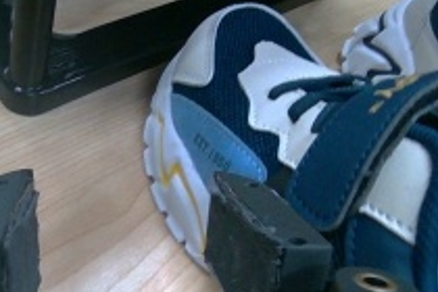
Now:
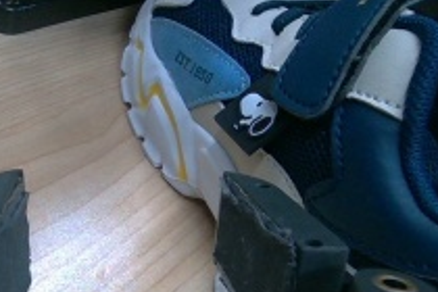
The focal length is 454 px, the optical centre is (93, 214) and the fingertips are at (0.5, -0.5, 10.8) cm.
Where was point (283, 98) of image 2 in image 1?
[297, 204]
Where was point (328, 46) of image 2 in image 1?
[341, 155]
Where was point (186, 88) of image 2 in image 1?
[205, 172]
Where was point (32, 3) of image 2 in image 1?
[52, 85]
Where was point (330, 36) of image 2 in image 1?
[342, 143]
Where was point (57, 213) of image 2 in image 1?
out of view
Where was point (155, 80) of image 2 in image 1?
[175, 159]
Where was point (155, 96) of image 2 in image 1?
[176, 176]
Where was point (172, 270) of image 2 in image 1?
out of view
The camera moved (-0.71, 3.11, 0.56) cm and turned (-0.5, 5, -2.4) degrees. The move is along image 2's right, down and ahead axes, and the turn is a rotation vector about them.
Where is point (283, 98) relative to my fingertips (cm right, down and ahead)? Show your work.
Same point in image 1: (297, 204)
Lens distortion: small
Without the rotation = (297, 204) rotated by (0.5, -5, 2.4) degrees = (251, 208)
Parallax in y = 208 - 98 = 110 px
Pixels from centre = 208 - 214 = -6 px
Depth = (focal length × move down - pixels from centre × move ahead) / parallax = (454 × 3.11 - (-6) × 0.56) / 110 = (1411.94 - (-3.36)) / 110 = 1415.3 / 110 = 12.9 cm
Right of the camera = (x - centre x) × depth / focal length = (283 - 93) × 12.9 / 454 = 5.4 cm
Down from the camera = (y - centre y) × depth / focal length = (98 - 214) × 12.9 / 454 = -3.3 cm
Offset = (right, down, depth) - fingertips = (5.4, -3.3, 12.9) - (0.5, -0.5, 10.8) = (4.9, -2.8, 2.1) cm
Between the fingers? no
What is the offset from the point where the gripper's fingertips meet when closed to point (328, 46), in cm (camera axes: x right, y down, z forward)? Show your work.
Same point in image 1: (341, 155)
Lens distortion: small
Without the rotation = (341, 155) rotated by (0.5, -5, 2.4) degrees = (294, 163)
Parallax in y = 163 - 46 = 117 px
Pixels from centre = 163 - 214 = -51 px
Depth = (focal length × move down - pixels from centre × move ahead) / parallax = (454 × 3.11 - (-51) × 0.56) / 117 = (1411.94 - (-28.56)) / 117 = 1440.5 / 117 = 12.3 cm
Right of the camera = (x - centre x) × depth / focal length = (328 - 93) × 12.3 / 454 = 6.4 cm
Down from the camera = (y - centre y) × depth / focal length = (46 - 214) × 12.3 / 454 = -4.6 cm
Offset = (right, down, depth) - fingertips = (6.4, -4.6, 12.3) - (0.5, -0.5, 10.8) = (5.9, -4.1, 1.5) cm
Between the fingers? no
